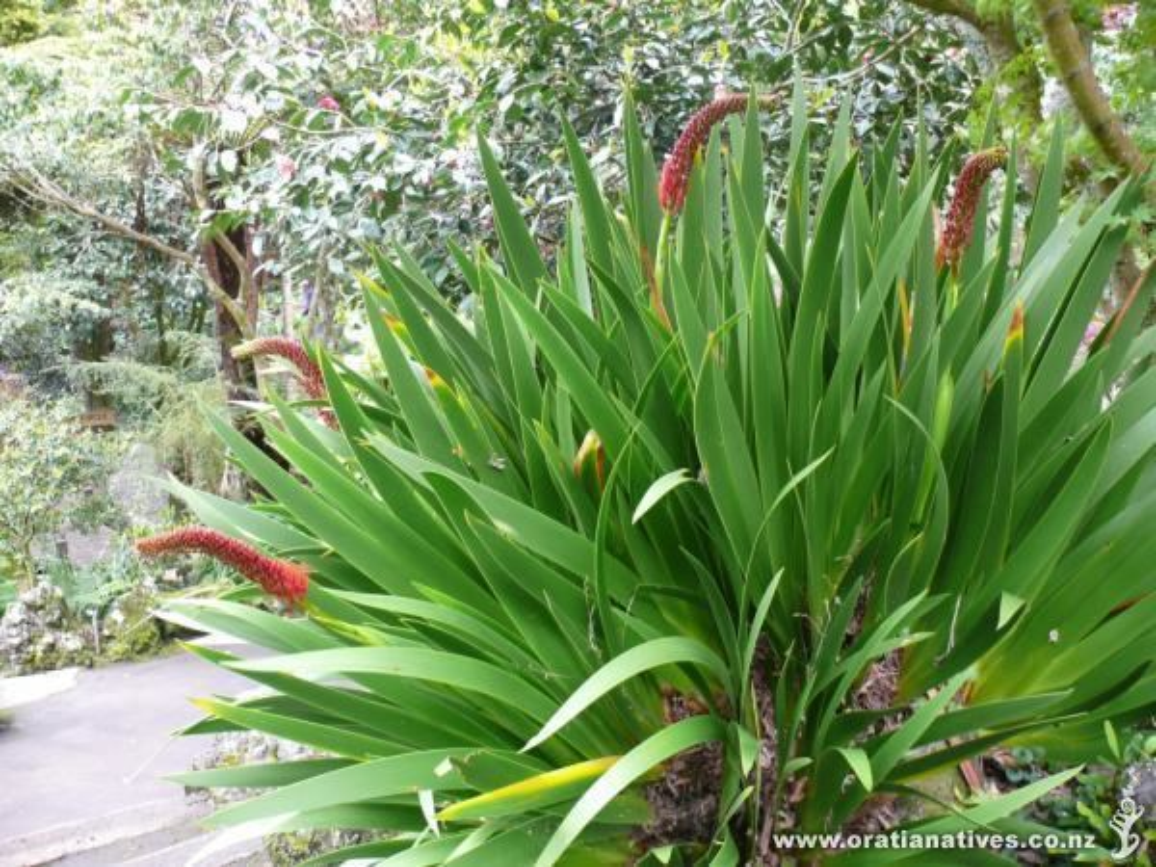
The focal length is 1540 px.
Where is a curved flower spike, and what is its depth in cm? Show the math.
Location: (234, 557)
Edges: (139, 540), (307, 584)
Span in the image = √((307 − 139)² + (584 − 540)²) = 174 px
True span ≈ 22.7 cm
Distance = focal length × true span ÷ span in the image = 1540 × 22.7 ÷ 174 = 200.9 cm
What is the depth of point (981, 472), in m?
2.038
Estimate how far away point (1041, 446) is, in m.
2.069
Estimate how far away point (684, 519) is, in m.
2.064
